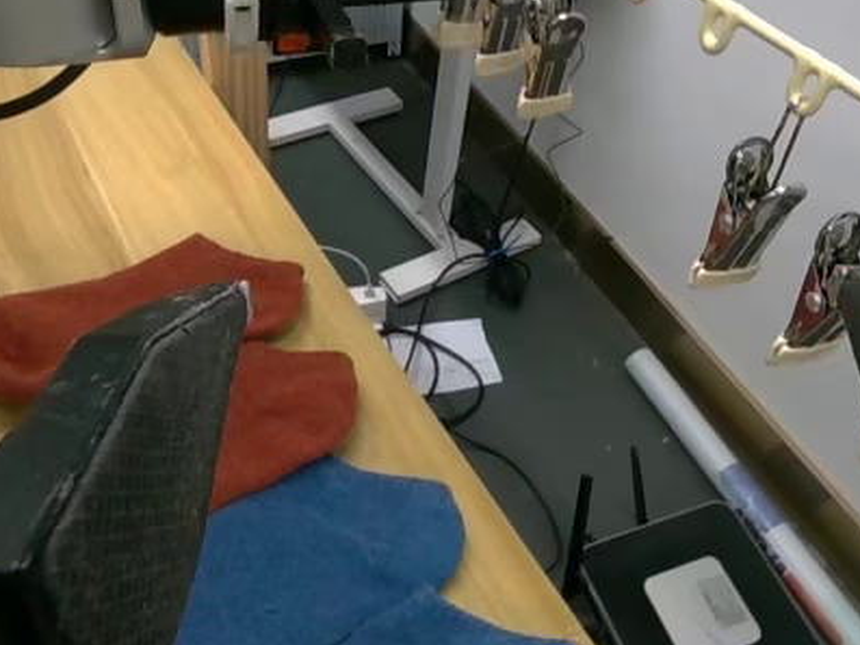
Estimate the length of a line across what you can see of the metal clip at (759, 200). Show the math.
Actual size ≈ 2.8 cm
Edges: (722, 189), (792, 211)
Apparent size = √((792 - 722)² + (211 - 189)²) = 73 px
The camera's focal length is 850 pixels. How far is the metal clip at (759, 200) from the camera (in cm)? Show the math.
Depth = focal length × actual size / apparent size = 850 × 2.8 / 73 = 32.6 cm
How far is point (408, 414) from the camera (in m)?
0.46
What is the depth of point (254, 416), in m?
0.44
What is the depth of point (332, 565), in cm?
38.0
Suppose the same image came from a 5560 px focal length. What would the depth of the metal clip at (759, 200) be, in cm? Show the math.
Depth = focal length × actual size / apparent size = 5560 × 2.8 / 73 = 213.3 cm
